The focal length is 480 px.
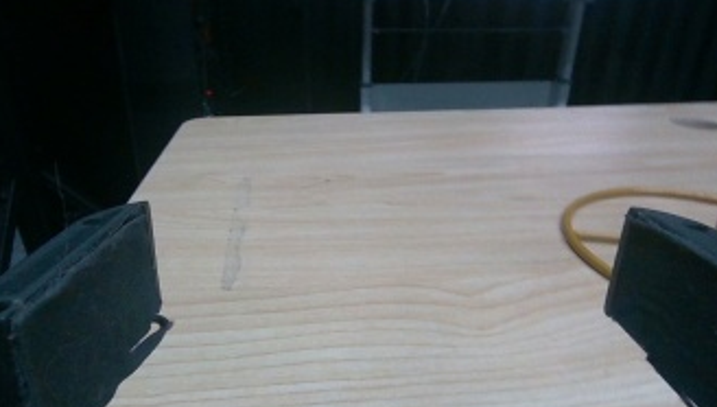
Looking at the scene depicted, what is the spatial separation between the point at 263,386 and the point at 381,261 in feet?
0.342

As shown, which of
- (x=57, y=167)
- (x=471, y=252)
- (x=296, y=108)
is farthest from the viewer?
(x=296, y=108)

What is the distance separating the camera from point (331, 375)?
7.36 inches

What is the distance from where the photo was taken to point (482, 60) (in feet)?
6.498

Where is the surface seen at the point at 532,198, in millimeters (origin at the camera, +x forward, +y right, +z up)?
(345, 124, 4)

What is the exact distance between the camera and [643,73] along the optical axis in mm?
2281

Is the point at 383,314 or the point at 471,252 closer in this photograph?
the point at 383,314

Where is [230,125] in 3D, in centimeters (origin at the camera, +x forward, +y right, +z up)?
(51.4, -14.0, 8.5)

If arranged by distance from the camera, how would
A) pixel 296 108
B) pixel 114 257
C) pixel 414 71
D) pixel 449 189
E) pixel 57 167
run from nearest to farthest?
pixel 114 257, pixel 449 189, pixel 57 167, pixel 296 108, pixel 414 71

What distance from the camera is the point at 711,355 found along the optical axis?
73 mm

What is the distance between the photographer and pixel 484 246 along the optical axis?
281 millimetres

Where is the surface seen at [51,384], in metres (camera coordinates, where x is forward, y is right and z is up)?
(0.059, -0.039, -0.023)

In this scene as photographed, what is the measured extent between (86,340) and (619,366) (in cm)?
19.9

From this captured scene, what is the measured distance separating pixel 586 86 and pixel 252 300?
239.4 cm

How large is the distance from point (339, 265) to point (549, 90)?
183.0cm

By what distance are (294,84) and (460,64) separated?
0.711m

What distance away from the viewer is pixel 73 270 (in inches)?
2.52

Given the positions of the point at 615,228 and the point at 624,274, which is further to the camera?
the point at 615,228

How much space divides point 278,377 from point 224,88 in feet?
6.137

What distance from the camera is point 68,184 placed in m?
1.292

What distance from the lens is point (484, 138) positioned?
0.472 m

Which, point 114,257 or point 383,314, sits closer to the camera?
point 114,257

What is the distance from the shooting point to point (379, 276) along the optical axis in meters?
0.251
